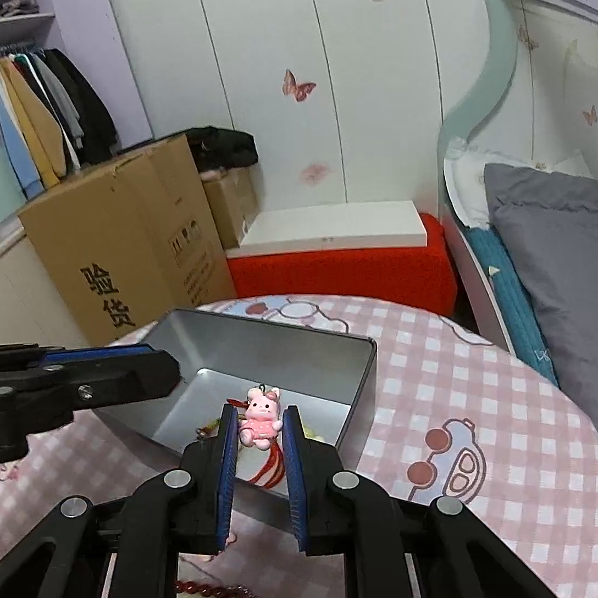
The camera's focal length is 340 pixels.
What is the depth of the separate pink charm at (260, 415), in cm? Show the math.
True size ≈ 2.3 cm
Edges: (260, 387), (260, 449)
Size in pixels = 449 − 387 = 62 px
Depth = focal length × true size ÷ size in pixels = 340 × 2.3 ÷ 62 = 12.6 cm
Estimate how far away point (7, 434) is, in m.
0.063
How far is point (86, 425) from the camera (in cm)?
25.6
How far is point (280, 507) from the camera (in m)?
0.128
